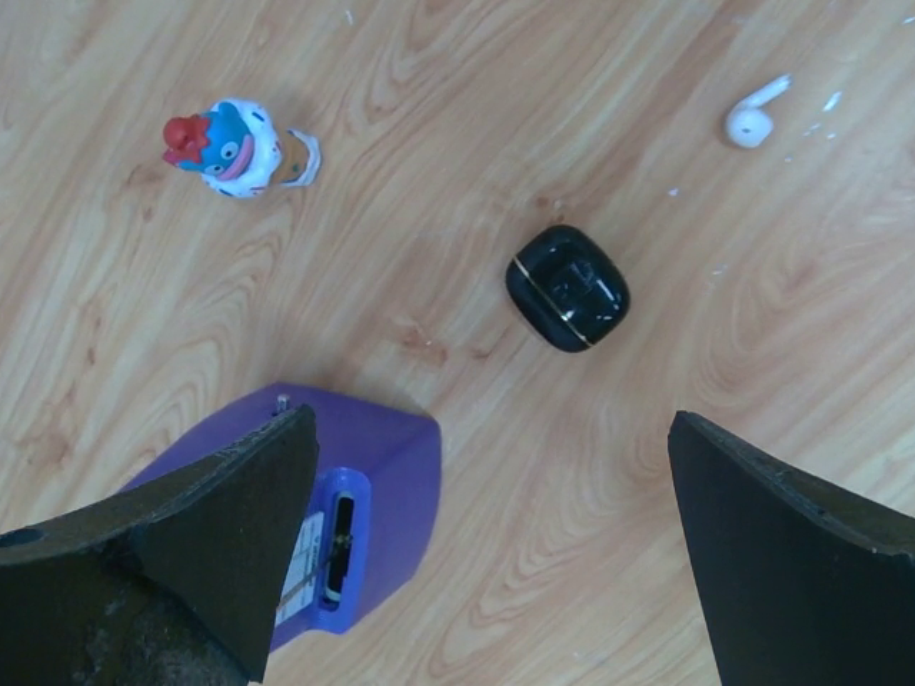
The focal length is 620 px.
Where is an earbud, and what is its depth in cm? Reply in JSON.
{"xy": [751, 125], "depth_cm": 24.8}
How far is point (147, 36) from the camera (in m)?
0.32
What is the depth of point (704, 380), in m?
0.28
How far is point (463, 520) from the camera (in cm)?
32.2
